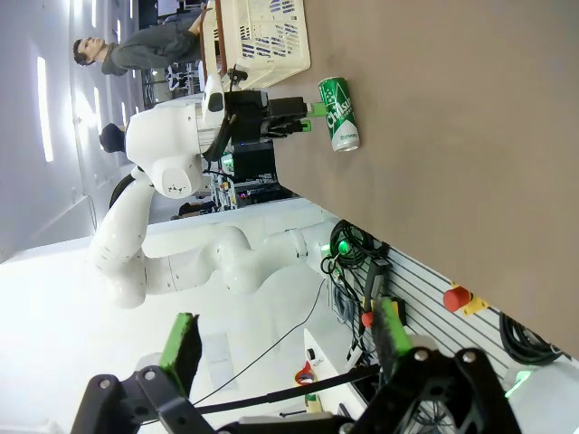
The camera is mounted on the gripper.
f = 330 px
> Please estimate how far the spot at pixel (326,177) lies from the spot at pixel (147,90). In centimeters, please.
690.0
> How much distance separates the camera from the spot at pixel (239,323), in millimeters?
2061
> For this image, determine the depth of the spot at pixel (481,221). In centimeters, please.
34.5
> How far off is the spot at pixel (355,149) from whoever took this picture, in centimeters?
59.5
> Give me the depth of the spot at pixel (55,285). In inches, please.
62.3
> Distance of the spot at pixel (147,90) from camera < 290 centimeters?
no
